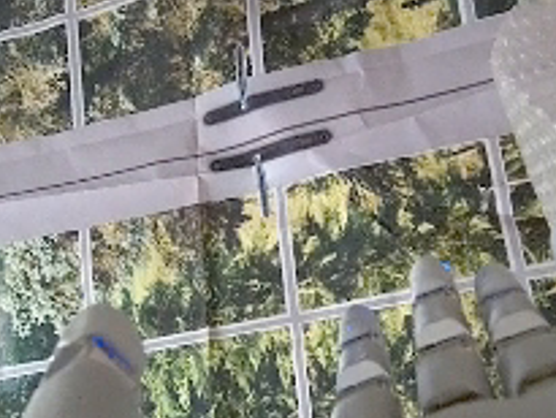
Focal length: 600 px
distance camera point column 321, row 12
approximately 588 millimetres
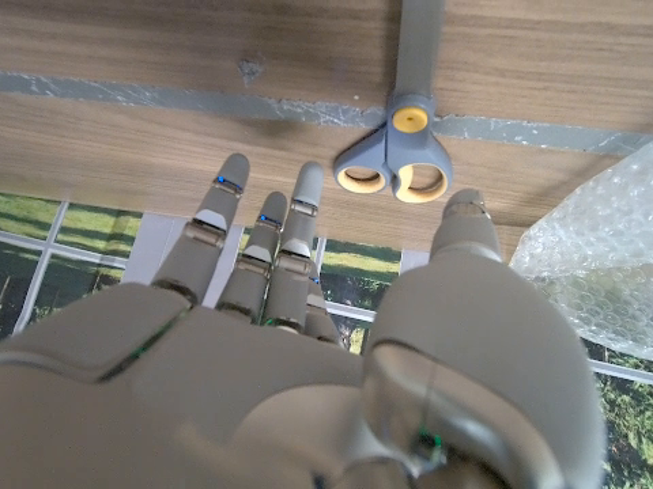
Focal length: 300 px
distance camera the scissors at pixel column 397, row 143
approximately 166 millimetres
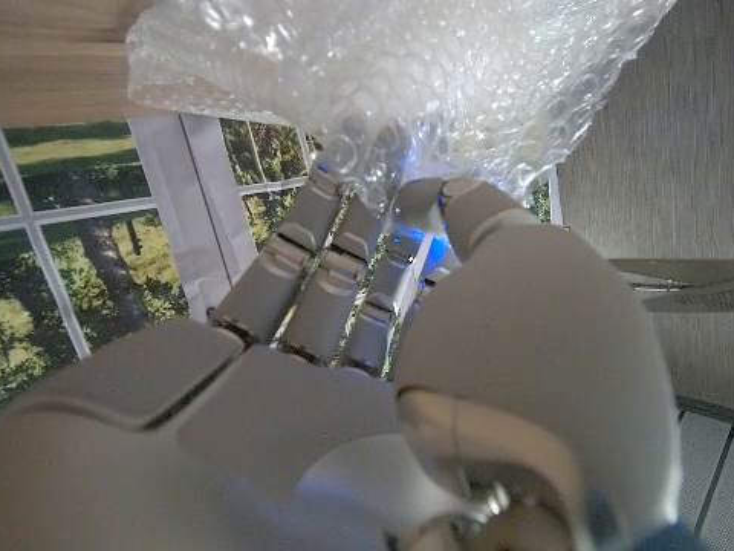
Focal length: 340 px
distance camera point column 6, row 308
approximately 415 millimetres
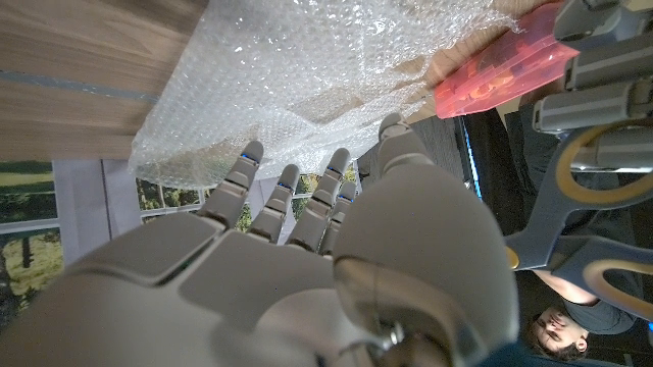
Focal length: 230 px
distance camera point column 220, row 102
approximately 243 millimetres
